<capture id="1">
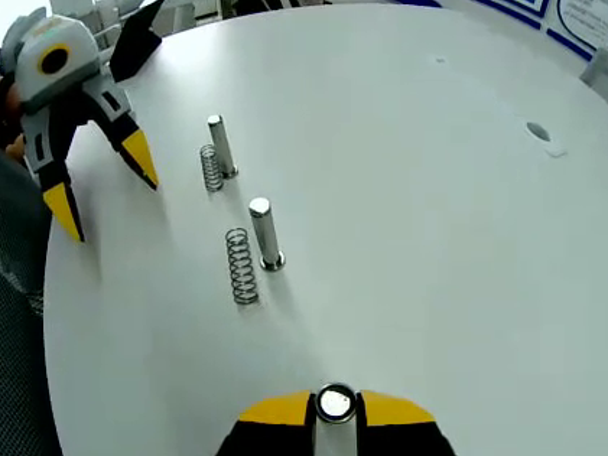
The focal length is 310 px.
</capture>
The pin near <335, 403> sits 10.1 centimetres from the camera.
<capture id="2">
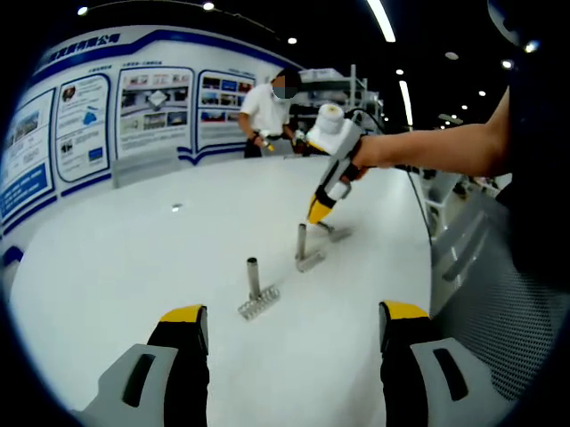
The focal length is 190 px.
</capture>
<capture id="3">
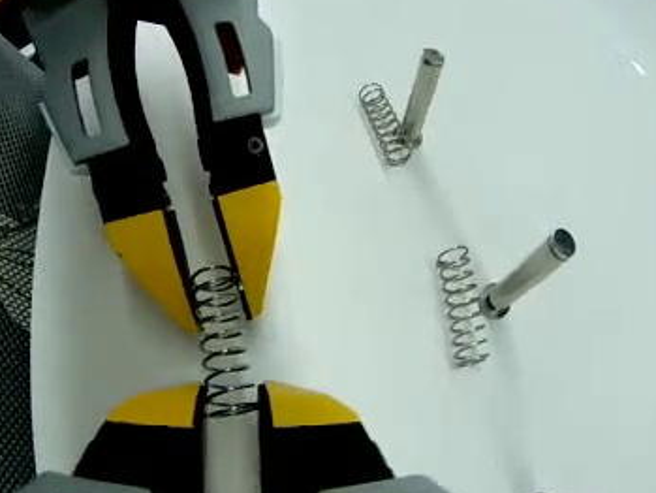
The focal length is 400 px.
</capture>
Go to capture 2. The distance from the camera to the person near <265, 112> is 139.6 centimetres.
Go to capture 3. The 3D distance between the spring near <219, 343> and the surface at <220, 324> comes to 0.8 centimetres.
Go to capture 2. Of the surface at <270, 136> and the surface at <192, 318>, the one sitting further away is the surface at <270, 136>.
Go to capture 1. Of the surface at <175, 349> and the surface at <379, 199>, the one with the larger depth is the surface at <379, 199>.
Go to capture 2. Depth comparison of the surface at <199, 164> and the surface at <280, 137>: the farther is the surface at <199, 164>.
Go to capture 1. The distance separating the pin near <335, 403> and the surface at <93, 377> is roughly 17.5 centimetres.
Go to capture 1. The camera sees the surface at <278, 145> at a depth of 28.4 centimetres.
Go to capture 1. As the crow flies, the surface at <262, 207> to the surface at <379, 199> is 11.4 centimetres.
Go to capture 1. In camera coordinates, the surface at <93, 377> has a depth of 15.7 centimetres.
